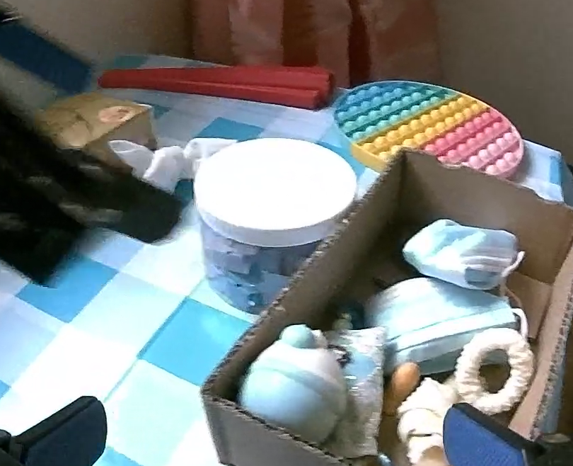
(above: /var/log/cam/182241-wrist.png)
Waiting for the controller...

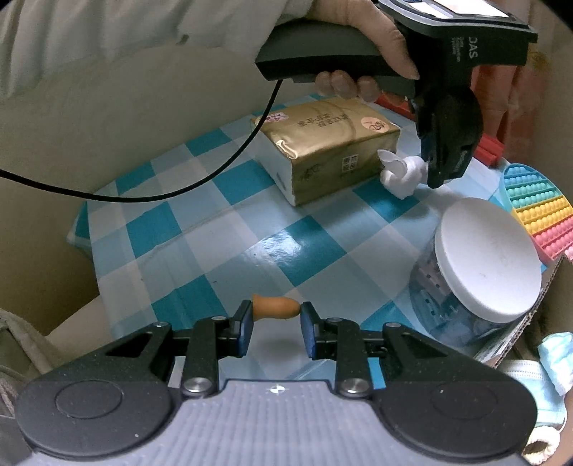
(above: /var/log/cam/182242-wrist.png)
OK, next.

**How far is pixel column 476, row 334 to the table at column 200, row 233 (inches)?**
10.2 inches.

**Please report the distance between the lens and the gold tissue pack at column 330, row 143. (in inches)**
8.9 inches.

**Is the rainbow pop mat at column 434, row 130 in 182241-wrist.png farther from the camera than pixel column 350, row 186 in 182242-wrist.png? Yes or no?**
Yes.

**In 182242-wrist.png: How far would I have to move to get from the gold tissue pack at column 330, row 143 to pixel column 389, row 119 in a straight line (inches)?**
8.3 inches.

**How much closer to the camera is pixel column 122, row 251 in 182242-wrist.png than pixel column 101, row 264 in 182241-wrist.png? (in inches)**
4.3 inches.

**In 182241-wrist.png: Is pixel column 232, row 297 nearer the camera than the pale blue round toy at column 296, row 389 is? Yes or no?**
No.

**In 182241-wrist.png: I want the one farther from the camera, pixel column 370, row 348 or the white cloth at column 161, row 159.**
The white cloth at column 161, row 159.

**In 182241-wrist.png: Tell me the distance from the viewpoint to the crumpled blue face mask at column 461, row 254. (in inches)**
10.8 inches.

